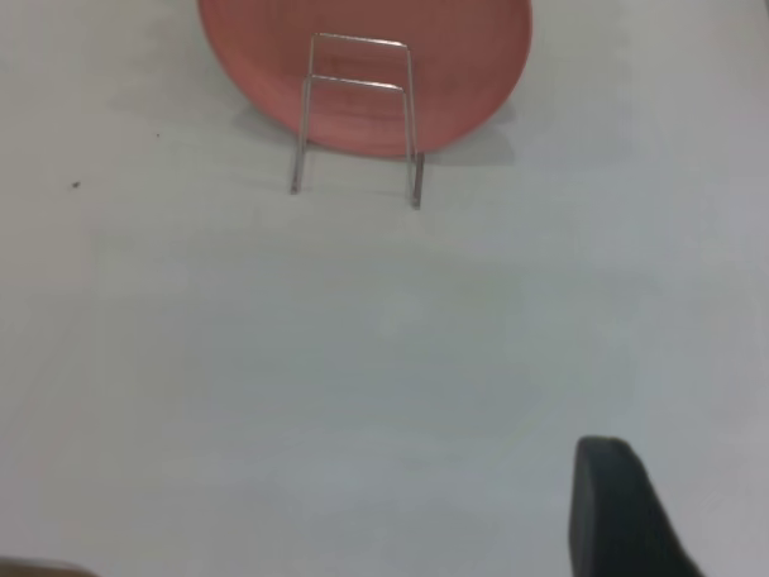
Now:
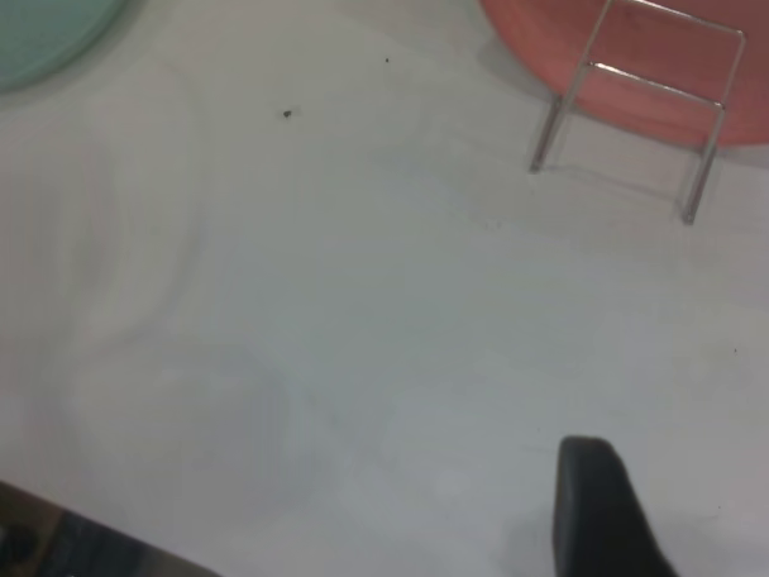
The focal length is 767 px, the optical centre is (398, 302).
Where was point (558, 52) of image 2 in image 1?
[292, 102]
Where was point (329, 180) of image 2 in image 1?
[122, 227]
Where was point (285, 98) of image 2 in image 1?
[70, 172]
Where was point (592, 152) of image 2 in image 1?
[335, 173]
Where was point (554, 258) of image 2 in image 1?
[323, 250]
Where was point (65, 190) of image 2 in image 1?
out of view
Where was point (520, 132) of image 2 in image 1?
[277, 168]
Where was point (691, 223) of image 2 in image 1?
[418, 207]
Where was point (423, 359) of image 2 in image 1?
[231, 345]
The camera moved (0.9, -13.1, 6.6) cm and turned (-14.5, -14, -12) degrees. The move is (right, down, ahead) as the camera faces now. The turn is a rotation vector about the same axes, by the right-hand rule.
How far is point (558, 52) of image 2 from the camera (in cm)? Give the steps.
In image 1: (292, 102)
Lens distortion: small
Corrected for the turn = (292, 102) rotated by (14.5, 14, 12) degrees = (550, -125)
Disparity in y = -125 - 52 = -177 px
Pixels from centre = -125 - 302 = -427 px
Depth = (focal length * move down - pixels from centre * move ahead) / disparity = (767 * (-13.1) - (-427) * 6.6) / (-177) = (-10047.7 - (-2818.2)) / (-177) = -7229.5 / (-177) = 40.8 cm
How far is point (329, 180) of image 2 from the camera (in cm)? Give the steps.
In image 1: (122, 227)
Lens distortion: small
Corrected for the turn = (122, 227) rotated by (14.5, 14, 12) degrees = (351, -7)
Disparity in y = -7 - 180 = -187 px
Pixels from centre = -7 - 302 = -309 px
Depth = (focal length * move down - pixels from centre * move ahead) / disparity = (767 * (-13.1) - (-309) * 6.6) / (-187) = (-10047.7 - (-2039.4)) / (-187) = -8008.3 / (-187) = 42.8 cm
